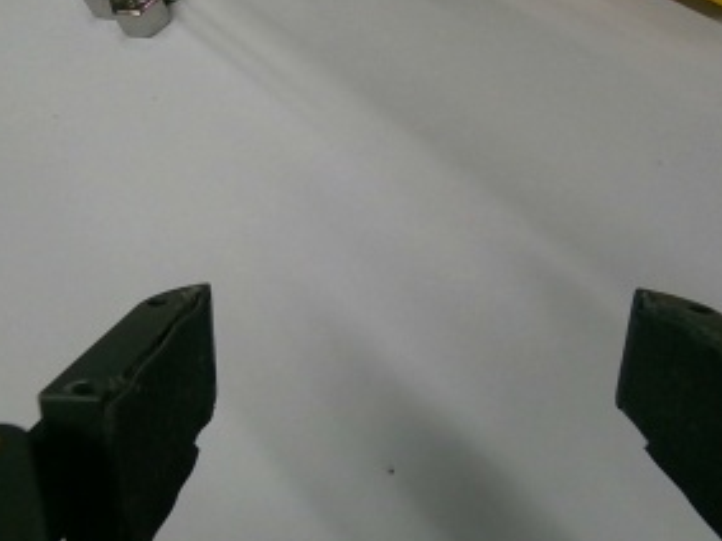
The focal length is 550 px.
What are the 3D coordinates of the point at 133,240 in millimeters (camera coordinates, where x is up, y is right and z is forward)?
(11, -79, 192)

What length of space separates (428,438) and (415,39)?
149mm

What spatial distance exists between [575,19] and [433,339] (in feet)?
0.448

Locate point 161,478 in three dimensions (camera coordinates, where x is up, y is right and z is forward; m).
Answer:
(-0.029, -0.027, 0.076)

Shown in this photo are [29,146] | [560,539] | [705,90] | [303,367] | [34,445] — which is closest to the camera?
[34,445]

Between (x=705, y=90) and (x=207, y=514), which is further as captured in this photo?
(x=705, y=90)

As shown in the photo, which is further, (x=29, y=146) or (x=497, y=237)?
(x=29, y=146)

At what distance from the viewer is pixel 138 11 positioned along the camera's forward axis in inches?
9.02

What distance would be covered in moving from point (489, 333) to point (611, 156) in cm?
7.5

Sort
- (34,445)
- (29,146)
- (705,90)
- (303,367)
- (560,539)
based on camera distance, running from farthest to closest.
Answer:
(29,146) → (705,90) → (303,367) → (560,539) → (34,445)

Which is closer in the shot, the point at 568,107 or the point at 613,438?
the point at 613,438

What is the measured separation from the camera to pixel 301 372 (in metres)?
0.165

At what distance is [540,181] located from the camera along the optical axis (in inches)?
7.12

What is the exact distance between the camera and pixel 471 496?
0.145m

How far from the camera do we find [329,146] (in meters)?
0.198

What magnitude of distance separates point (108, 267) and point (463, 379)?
4.88 inches

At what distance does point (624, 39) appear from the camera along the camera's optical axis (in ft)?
0.659

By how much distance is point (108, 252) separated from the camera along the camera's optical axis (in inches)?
7.51

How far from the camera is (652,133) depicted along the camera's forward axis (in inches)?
7.21

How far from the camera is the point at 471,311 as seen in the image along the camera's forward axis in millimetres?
166

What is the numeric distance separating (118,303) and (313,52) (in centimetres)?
12.0

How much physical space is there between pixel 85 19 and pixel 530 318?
0.227 meters

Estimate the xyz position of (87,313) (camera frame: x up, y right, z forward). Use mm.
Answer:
(-14, -90, 182)
